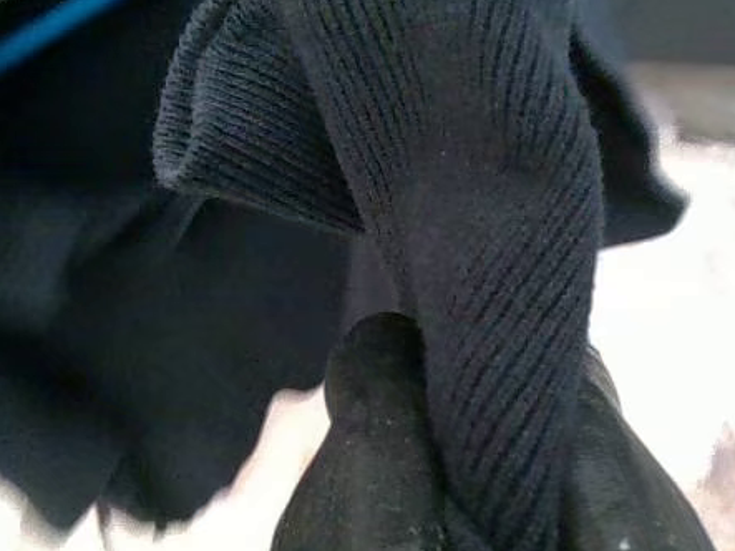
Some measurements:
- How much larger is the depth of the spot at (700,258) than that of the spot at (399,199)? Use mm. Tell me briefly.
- Roughly 963 mm farther from the camera.
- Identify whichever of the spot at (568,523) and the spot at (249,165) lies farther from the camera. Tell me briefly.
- The spot at (249,165) is further.
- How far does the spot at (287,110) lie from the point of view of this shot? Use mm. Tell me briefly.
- 83 mm from the camera.
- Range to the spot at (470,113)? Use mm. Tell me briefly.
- It's roughly 65 mm from the lens.
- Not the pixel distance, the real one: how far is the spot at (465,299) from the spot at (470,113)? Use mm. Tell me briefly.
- 18 mm or so.
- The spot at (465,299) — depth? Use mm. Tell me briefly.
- Depth: 60 mm.
